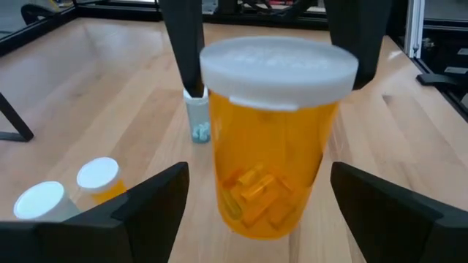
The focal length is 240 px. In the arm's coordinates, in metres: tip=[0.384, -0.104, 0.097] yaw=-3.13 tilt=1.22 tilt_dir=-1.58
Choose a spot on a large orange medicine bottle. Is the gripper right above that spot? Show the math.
Large orange medicine bottle: at (272, 139)
Spot straight below the gripper: below the image
Error right in the image ≈ -0.003 m
Error up in the image ≈ -0.027 m (measured parallel to the ground, though from here the point appears above the landing spot)
Image right, in the arm's axes = (cos(yaw), sin(yaw)) = (cos(-3.13), sin(-3.13)) = (-1.000, -0.012)
Image up, in the arm's axes = (-sin(yaw), cos(yaw)) = (0.012, -1.000)
Move = error right · image right + error up · image up = -0.003 · (-1.000, -0.012) + (-0.027) · (0.012, -1.000) = (0.003, 0.027) m
New position = tip + move = (0.384, -0.104) + (0.003, 0.027) = (0.387, -0.077) m
Distance to move = √(0.003² + 0.027²) = 0.027 m
Lined up (within 0.02 m)? 0.027 ≥ 0.02, so no
